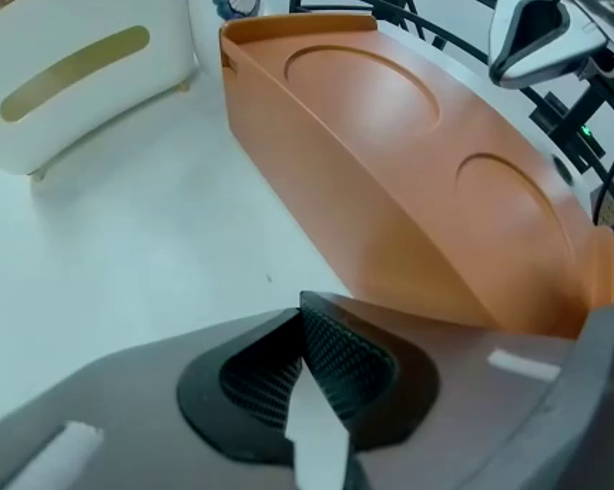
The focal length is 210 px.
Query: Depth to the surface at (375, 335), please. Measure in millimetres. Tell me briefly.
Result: The surface at (375, 335) appears at a camera distance of 76 millimetres.
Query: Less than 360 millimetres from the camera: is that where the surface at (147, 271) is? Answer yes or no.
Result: yes
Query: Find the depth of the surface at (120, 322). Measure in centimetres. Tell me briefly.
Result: The surface at (120, 322) has a depth from the camera of 13.6 centimetres.
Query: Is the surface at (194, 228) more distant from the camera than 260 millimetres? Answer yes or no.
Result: no
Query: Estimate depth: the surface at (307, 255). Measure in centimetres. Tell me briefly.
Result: The estimated depth of the surface at (307, 255) from the camera is 17.3 centimetres.
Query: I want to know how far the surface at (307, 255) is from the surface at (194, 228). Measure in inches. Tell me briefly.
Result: Measured in 3D, the distance from the surface at (307, 255) to the surface at (194, 228) is 3.8 inches.
